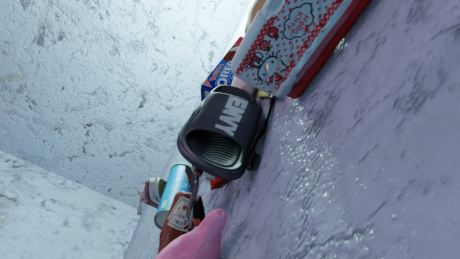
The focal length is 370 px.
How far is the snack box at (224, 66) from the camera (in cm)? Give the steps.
Edges: (242, 38), (200, 91)
True span parallel to the image plane ≈ 15.4 cm
Span in the image = sqrt((242 - 200)^2 + (91 - 38)^2) = 68 px
Distance from the camera = focal length * true span / span in the image = 370 * 15.4 / 68 = 83.8 cm
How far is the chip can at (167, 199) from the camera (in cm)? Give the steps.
Edges: (184, 163), (160, 229)
True span parallel to the image plane ≈ 18.4 cm
Span in the image = sqrt((184 - 160)^2 + (229 - 163)^2) = 70 px
Distance from the camera = focal length * true span / span in the image = 370 * 18.4 / 70 = 97.3 cm
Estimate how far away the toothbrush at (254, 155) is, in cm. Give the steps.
Edges: (271, 97), (251, 171)
True span parallel to the image plane ≈ 11.3 cm
Span in the image = sqrt((271 - 251)^2 + (171 - 97)^2) = 77 px
Distance from the camera = focal length * true span / span in the image = 370 * 11.3 / 77 = 54.3 cm
